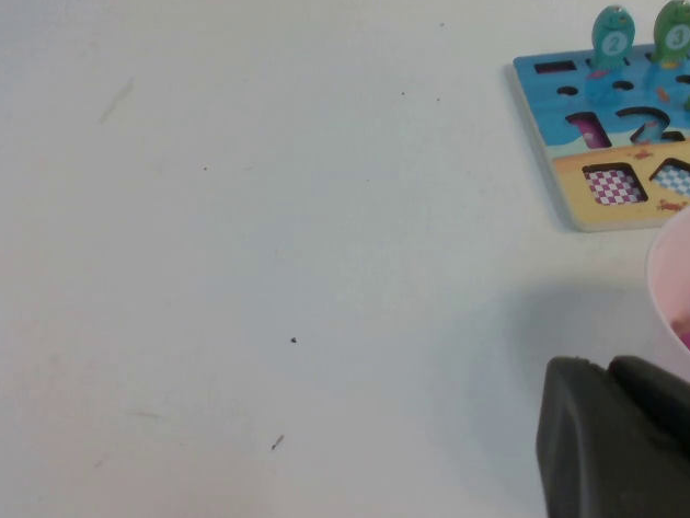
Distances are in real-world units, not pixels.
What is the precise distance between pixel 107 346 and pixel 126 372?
0.02m

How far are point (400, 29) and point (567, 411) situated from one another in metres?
0.46

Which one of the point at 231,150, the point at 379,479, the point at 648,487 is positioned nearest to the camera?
the point at 648,487

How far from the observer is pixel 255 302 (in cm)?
30.7

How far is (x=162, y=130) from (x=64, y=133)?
0.07 meters

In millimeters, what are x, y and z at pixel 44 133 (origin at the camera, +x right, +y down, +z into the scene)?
(-198, -83, 446)

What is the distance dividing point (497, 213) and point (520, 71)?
5.61 inches

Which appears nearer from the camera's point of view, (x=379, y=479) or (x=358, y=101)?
(x=379, y=479)

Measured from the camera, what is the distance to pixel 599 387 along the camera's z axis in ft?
0.32

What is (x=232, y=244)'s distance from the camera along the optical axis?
34.0 centimetres

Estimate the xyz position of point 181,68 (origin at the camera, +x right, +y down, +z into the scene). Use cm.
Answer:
(-12.2, -14.2, 50.1)

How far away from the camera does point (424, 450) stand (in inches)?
9.40

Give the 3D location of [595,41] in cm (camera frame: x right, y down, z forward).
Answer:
(15.6, -13.6, 42.1)

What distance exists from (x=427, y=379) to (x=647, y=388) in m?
0.17

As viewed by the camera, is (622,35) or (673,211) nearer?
(673,211)

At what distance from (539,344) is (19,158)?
33.7 cm

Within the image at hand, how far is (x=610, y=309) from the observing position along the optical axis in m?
0.28

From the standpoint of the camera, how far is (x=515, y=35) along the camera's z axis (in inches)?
19.03

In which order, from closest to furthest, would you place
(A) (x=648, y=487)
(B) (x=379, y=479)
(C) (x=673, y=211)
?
(A) (x=648, y=487)
(B) (x=379, y=479)
(C) (x=673, y=211)

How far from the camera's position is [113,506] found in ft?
0.78

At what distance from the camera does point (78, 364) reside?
0.29m

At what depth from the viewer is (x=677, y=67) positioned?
41.7 cm

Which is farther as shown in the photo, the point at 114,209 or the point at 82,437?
the point at 114,209
